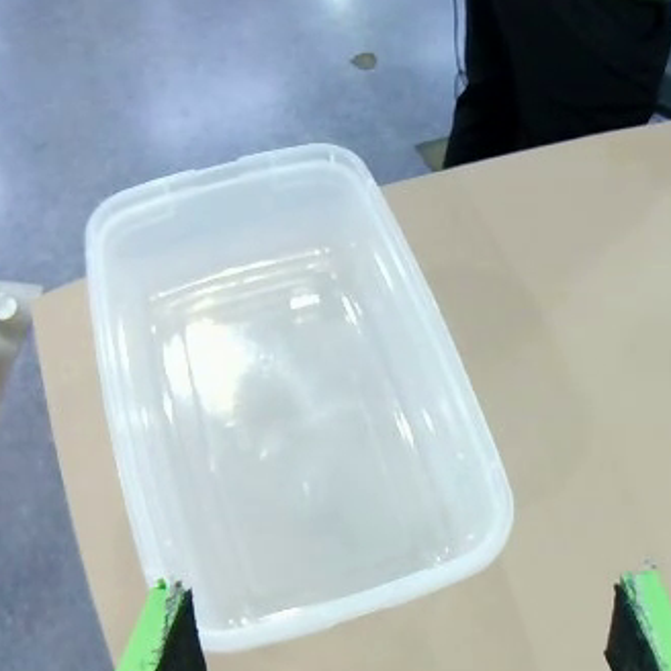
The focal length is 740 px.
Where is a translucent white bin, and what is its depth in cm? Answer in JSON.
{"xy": [314, 477], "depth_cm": 52.8}
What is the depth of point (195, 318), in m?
0.579
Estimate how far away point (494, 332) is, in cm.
60.2
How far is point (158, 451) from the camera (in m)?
0.483
